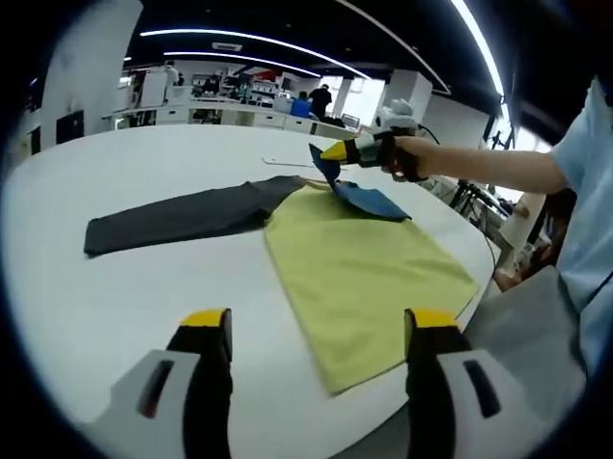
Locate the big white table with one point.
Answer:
(114, 288)

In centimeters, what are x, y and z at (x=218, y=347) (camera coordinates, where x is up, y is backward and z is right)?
(-5.5, -7.6, -4.1)

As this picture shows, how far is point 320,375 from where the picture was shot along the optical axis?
0.145m

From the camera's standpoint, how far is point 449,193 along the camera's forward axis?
6.539ft

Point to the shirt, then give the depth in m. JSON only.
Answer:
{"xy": [365, 265], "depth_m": 0.280}

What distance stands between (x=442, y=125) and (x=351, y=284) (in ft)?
17.565

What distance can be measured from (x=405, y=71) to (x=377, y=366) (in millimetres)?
5043

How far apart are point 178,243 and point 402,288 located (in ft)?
1.019

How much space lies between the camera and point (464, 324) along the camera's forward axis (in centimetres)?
21.5

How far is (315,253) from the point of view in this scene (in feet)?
0.909

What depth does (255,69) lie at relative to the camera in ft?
15.743

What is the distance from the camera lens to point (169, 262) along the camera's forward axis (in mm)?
200

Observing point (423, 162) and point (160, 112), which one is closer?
point (423, 162)

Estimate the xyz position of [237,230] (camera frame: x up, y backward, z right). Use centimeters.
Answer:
(-0.2, -28.1, -9.8)

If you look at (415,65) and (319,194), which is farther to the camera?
(415,65)

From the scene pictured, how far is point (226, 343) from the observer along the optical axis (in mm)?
87

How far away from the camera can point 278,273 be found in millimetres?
237

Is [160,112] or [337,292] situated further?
[160,112]

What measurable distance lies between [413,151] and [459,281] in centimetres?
25.7
